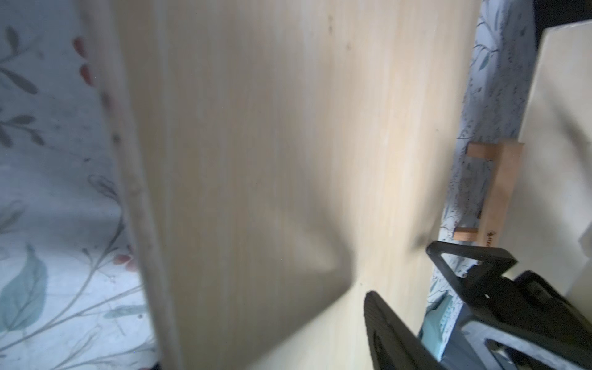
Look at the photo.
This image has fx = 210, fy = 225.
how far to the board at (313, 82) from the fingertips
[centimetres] 8.6 cm.
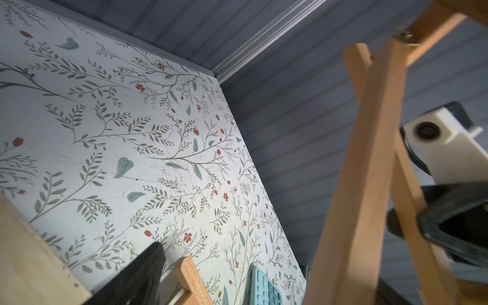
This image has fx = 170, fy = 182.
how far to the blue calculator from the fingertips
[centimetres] 33.2 cm.
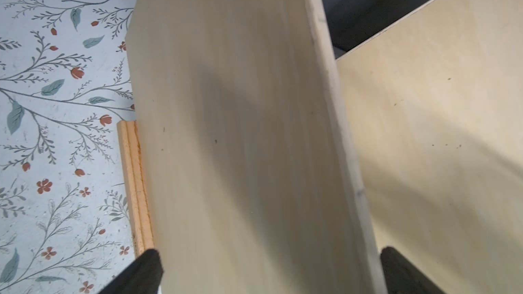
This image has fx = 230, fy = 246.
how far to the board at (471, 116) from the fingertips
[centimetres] 31.8 cm.
